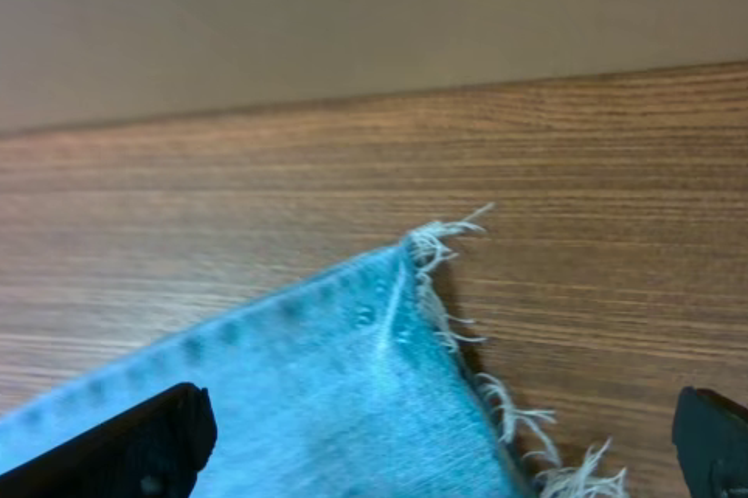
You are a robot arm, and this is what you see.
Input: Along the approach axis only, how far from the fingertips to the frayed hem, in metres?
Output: About 0.036m
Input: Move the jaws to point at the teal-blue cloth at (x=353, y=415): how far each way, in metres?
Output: Left: 0.031m; down: 0.059m
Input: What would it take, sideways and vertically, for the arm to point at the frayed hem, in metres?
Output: Right: 0.038m; down: 0.062m
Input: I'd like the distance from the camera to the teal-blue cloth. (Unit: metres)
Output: About 0.172m
